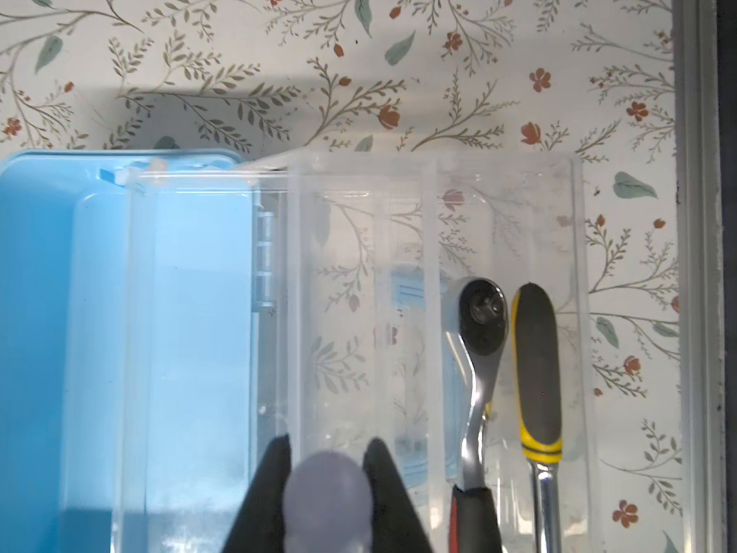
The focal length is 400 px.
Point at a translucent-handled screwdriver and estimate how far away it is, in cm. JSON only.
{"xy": [327, 497], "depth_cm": 7.2}
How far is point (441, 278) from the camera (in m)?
0.171
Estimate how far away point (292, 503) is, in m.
0.071
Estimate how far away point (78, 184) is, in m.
0.276
